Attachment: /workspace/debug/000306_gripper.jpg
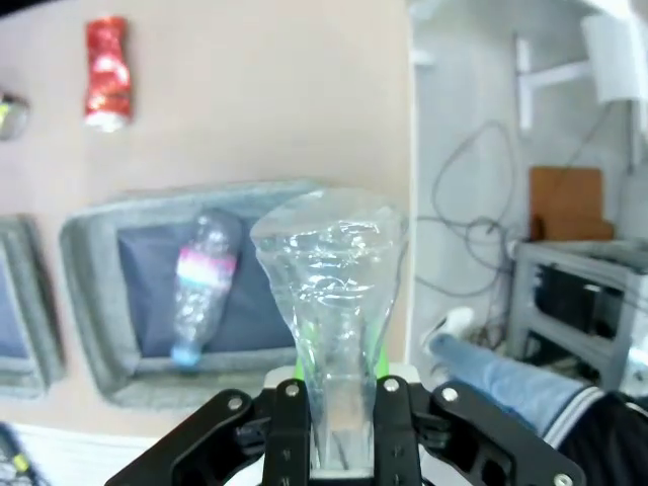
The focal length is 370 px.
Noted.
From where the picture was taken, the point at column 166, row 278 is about 39.3 centimeters away.
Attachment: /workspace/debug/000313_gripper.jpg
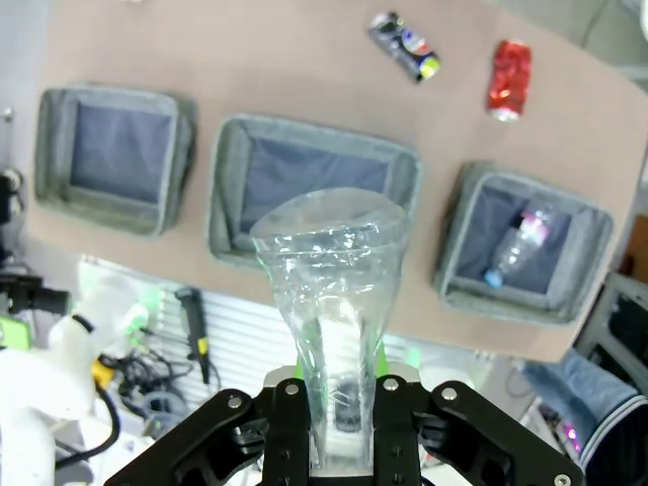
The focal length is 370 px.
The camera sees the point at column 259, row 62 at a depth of 51.7 centimeters.
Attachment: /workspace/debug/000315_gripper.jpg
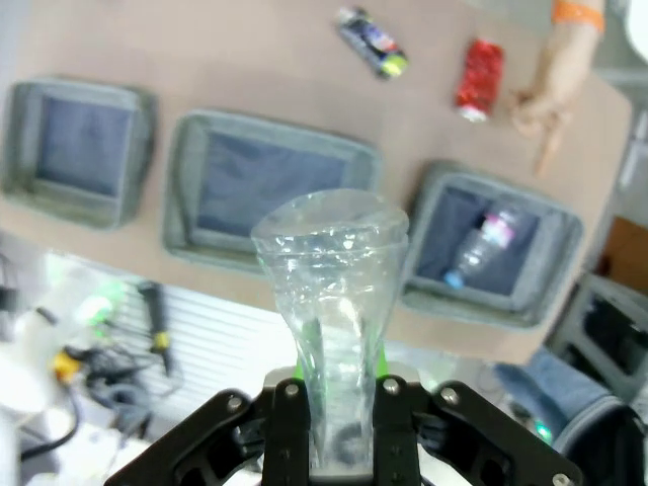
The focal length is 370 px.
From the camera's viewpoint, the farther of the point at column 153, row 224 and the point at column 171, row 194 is the point at column 153, row 224.
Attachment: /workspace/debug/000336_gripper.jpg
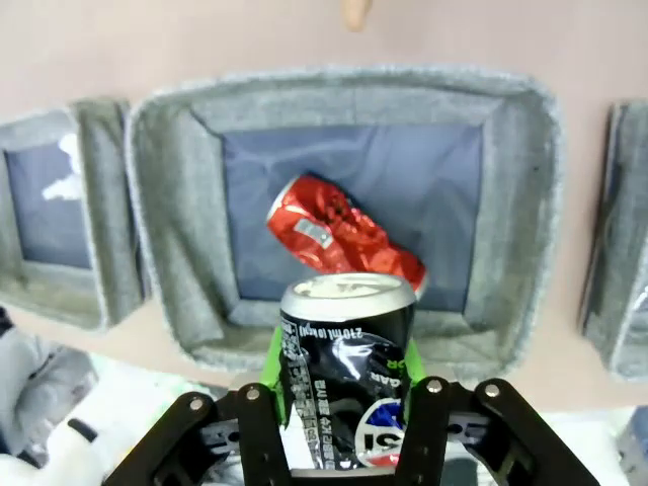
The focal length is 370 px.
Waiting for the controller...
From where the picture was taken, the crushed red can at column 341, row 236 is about 26.7 centimeters away.
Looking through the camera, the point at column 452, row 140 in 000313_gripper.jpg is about 54.2 centimeters away.
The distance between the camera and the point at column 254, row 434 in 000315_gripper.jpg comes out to 10.2 centimeters.
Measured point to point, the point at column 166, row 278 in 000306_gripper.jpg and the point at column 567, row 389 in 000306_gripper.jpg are 89.8 centimeters apart.
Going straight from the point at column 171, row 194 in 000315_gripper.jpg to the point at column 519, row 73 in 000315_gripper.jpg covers 57.6 centimeters.
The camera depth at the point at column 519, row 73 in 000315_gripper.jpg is 49.4 centimeters.
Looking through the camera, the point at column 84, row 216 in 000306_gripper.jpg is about 30.0 centimeters away.
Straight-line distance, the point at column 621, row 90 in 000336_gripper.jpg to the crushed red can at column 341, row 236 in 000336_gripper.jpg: 27.4 centimeters.
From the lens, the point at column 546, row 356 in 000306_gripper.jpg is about 128.8 centimeters away.
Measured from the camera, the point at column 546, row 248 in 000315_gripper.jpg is 58.6 centimeters away.
